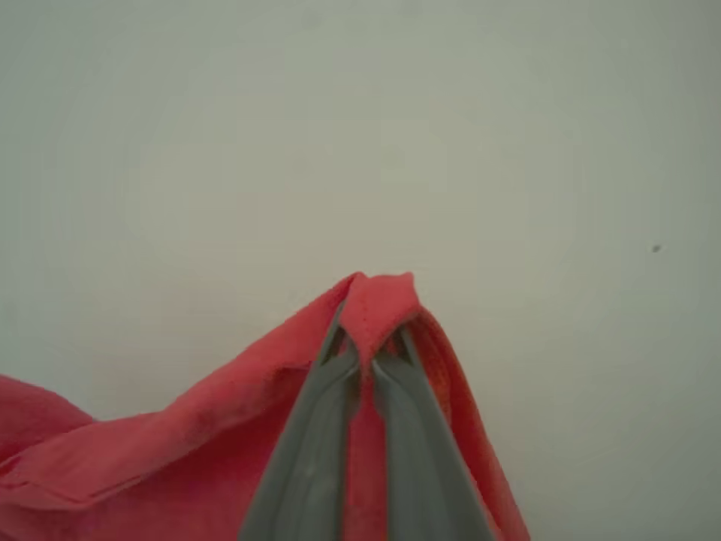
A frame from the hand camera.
Measured from the camera, the spot at pixel (538, 205) is 276 millimetres away.
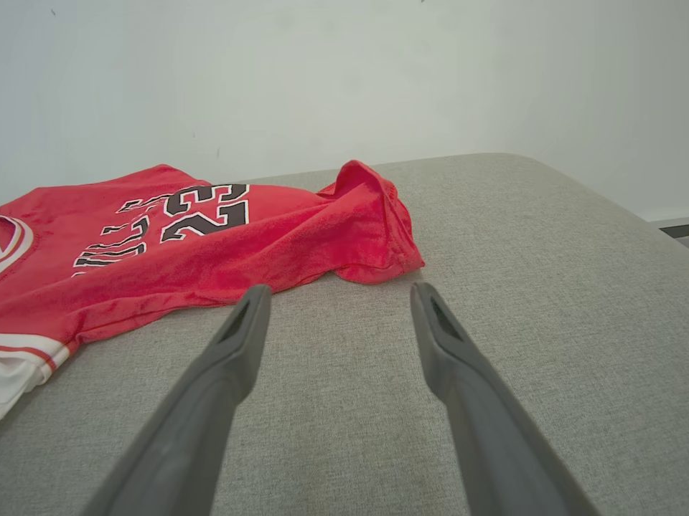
Measured from the camera, the spot at pixel (109, 51) is 552 millimetres away.
